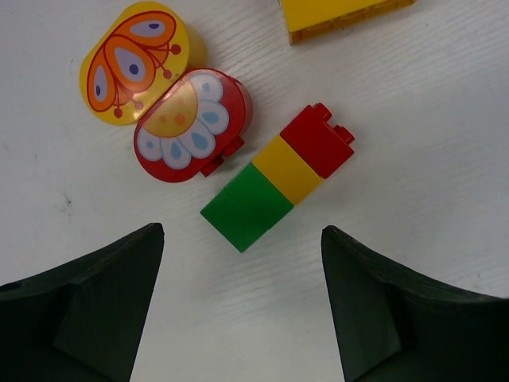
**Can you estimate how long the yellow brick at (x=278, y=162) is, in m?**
My estimate is 0.03 m.

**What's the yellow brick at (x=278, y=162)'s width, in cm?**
I'd say 2 cm.

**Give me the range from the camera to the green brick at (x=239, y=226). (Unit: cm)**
It's about 16 cm away.

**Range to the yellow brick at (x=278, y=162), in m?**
The camera is 0.15 m from the yellow brick at (x=278, y=162).

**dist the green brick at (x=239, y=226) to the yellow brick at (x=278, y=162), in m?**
Close to 0.04 m.

